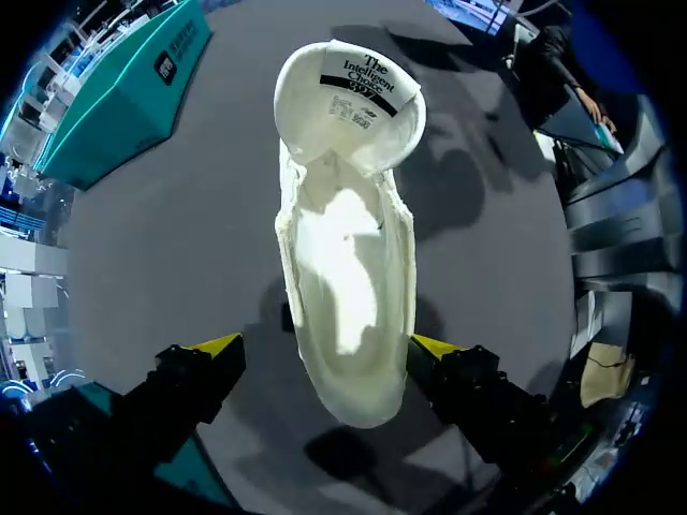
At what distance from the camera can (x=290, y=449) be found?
0.650ft

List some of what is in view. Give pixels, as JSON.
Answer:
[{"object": "white shoe", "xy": [344, 268]}]

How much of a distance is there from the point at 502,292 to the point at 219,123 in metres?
0.422

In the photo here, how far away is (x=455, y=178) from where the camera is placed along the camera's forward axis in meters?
0.232

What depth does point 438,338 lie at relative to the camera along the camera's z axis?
21.3cm

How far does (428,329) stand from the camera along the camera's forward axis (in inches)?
8.43

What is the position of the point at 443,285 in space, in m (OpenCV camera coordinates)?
(0.113, 0.030, 0.219)

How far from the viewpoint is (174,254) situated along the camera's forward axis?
0.221 m

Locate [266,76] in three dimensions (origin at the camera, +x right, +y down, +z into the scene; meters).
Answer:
(-0.104, -0.270, 0.248)

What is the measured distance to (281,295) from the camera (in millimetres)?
218

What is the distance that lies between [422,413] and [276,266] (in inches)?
9.24

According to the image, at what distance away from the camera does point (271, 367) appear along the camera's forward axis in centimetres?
21.0

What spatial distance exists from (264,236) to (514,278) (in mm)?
300

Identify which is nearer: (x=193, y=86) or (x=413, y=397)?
(x=413, y=397)

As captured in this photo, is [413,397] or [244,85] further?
[244,85]

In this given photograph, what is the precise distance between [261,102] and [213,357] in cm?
30.5

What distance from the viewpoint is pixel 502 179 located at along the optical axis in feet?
0.764
